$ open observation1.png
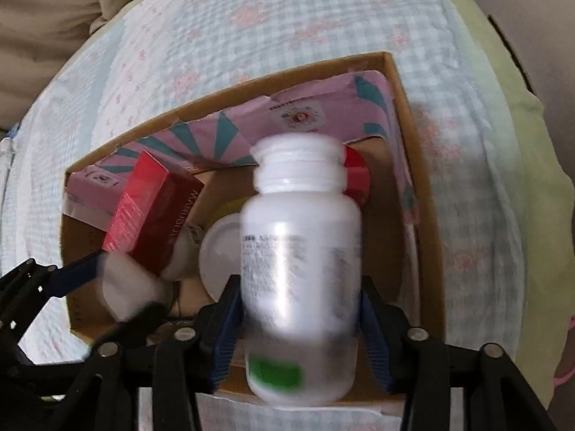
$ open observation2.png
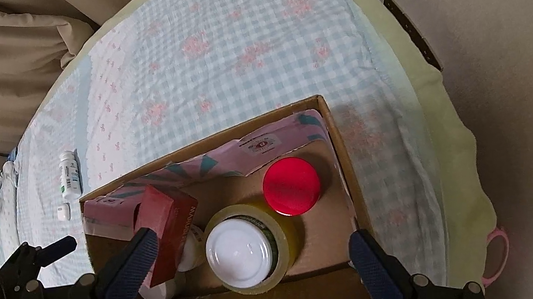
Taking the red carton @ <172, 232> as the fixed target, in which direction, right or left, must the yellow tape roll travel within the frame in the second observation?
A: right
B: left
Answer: B
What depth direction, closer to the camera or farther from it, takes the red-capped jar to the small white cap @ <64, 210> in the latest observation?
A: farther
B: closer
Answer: A
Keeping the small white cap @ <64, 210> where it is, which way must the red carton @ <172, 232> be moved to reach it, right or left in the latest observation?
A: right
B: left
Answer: B
